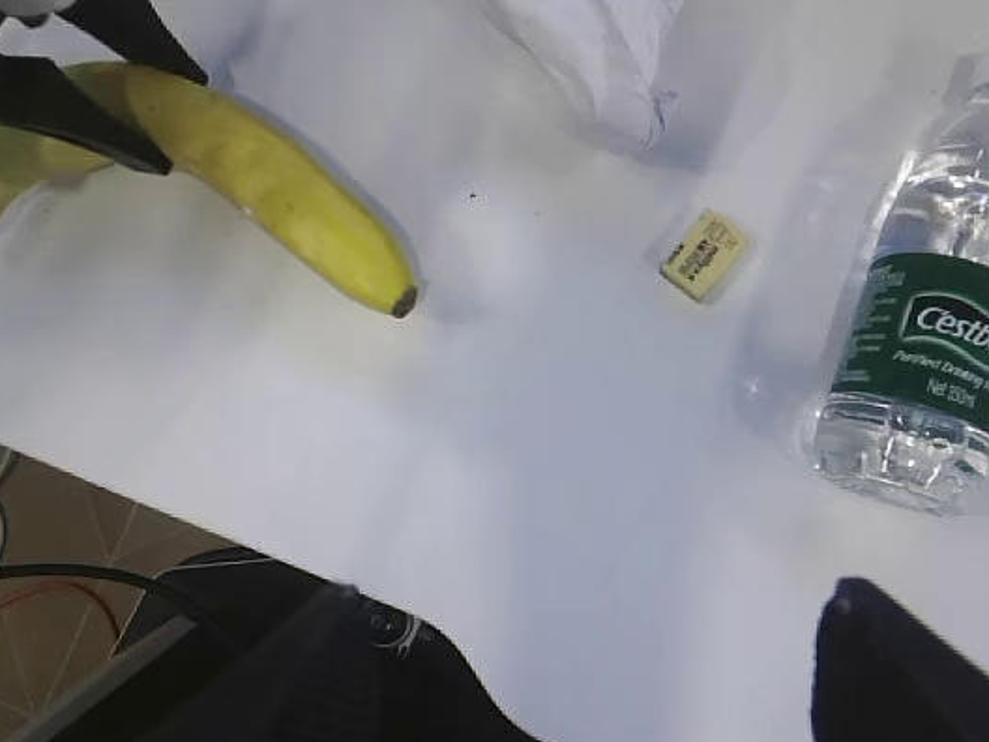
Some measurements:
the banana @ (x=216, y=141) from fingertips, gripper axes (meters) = left by 0.14 / up by 0.02 / forward by 0.28
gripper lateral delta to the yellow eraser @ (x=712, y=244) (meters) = right by 0.06
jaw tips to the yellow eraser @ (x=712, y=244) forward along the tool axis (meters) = 0.27
